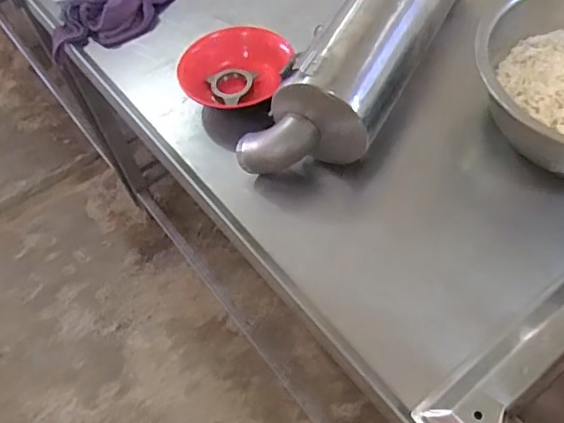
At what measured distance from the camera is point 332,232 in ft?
2.49

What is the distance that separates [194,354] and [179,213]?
431 mm

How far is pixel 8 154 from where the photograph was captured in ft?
6.17

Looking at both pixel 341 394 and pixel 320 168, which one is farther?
pixel 341 394

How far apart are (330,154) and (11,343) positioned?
1.18 metres

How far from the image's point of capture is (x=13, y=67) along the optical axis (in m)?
2.19

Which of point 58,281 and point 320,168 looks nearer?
point 320,168

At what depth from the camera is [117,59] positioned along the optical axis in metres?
0.95

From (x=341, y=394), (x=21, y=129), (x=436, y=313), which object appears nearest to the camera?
(x=436, y=313)

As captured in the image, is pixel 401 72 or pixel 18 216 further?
pixel 18 216

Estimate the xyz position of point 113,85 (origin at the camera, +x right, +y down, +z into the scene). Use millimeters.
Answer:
(-280, -209, 914)

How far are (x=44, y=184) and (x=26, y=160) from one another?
15.6 centimetres

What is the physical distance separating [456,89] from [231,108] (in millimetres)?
387

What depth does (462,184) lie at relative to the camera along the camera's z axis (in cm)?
82.0

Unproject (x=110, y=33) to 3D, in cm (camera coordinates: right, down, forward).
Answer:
(-30.0, -31.1, 95.7)

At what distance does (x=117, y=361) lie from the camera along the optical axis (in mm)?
1441

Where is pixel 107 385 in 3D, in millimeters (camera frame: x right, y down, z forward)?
(-447, 447, 1410)

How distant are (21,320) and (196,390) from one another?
0.54 meters

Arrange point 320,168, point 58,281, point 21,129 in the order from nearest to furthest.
point 320,168
point 58,281
point 21,129

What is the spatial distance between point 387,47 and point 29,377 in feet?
4.03

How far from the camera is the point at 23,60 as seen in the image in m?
2.20

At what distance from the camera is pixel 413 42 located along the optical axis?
75.4 cm

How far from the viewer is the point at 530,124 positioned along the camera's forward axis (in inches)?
26.47
